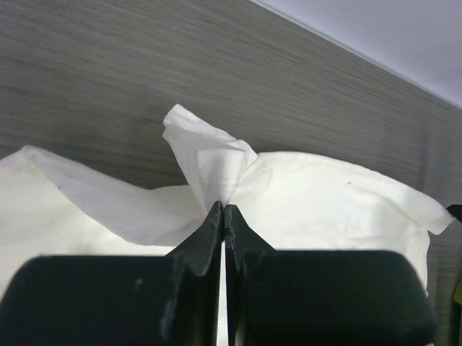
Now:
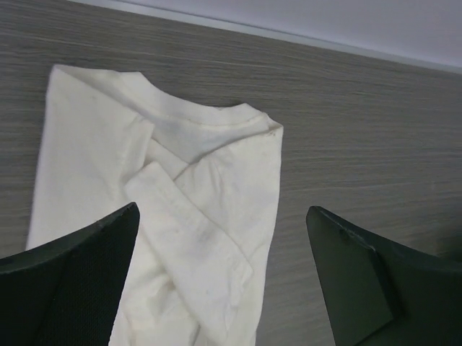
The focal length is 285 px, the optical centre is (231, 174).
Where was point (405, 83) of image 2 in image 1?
[448, 119]
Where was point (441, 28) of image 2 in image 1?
out of view
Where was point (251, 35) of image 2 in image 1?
[351, 54]
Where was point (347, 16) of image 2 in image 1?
[427, 54]
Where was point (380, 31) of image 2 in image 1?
[443, 72]
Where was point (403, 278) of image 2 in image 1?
on the gripper
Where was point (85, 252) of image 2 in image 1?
on the gripper
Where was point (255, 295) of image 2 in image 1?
hidden
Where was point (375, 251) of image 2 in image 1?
on the gripper
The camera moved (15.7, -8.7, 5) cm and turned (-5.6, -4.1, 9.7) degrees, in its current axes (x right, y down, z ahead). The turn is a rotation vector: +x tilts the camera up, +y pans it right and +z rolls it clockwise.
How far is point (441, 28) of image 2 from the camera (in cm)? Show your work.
Same point in image 1: out of view, so can't triangulate
Estimated depth ≈ 39.1 cm
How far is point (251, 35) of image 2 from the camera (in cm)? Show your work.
Same point in image 1: (351, 54)
Lens distortion: small
With the camera's turn undone = (351, 54) rotated by (5.6, 4.1, -9.7) degrees = (356, -7)
Parallax in x = 356 - 251 = 105 px
Pixels from centre = 356 - 231 = 125 px
Depth = (focal length * move right - pixels from centre * move ahead) / parallax = (285 * 15.7 - 125 * 5) / 105 = (4474.5 - 625) / 105 = 3849.5 / 105 = 36.7 cm
